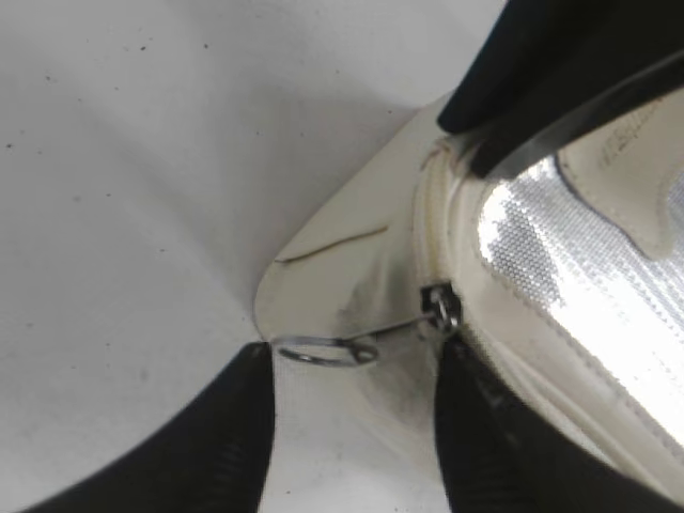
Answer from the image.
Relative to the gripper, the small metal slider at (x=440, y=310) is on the right.
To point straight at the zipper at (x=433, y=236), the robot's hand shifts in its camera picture up.
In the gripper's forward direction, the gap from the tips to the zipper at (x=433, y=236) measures 0.5 in.
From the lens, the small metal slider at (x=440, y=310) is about 4.6 in away.
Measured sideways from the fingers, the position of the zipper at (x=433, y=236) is 0.7 in right.
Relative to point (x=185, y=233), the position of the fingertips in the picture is lower.
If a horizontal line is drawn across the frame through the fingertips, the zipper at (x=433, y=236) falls above it.
